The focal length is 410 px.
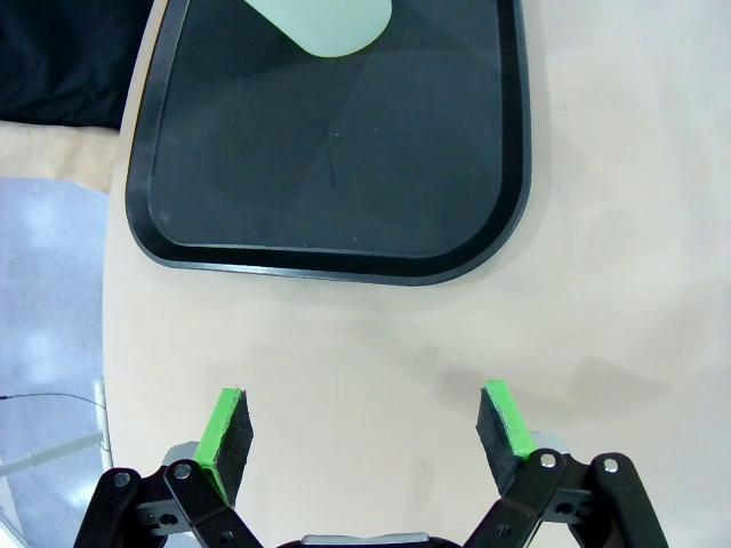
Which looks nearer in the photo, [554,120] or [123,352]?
[554,120]

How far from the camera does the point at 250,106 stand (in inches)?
9.55

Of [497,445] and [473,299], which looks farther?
[473,299]

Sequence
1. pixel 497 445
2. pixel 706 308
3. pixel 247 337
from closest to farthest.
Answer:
pixel 497 445
pixel 706 308
pixel 247 337

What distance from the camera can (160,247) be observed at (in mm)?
255

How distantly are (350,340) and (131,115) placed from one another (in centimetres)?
25.1

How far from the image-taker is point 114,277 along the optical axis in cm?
28.1

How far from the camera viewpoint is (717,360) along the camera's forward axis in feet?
0.527

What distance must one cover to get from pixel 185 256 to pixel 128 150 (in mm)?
117

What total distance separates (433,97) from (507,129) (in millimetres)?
44

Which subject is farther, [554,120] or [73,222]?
[73,222]

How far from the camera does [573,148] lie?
18.7 centimetres

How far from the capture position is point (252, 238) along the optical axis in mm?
240

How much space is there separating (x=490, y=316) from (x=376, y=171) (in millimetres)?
97

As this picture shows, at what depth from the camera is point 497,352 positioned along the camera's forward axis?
19.9cm

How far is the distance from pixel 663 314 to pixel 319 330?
187 mm

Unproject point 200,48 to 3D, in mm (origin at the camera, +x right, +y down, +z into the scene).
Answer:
(-123, -173, 258)

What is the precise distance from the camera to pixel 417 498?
0.211 metres

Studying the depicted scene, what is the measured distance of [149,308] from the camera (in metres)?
0.270

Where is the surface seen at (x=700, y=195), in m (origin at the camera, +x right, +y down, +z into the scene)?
(0.178, -0.045, 0.165)

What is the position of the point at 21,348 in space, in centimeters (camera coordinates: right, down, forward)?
(-186.5, 37.1, 166.4)

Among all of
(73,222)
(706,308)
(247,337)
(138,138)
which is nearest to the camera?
(706,308)

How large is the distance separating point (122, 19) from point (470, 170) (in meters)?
0.366
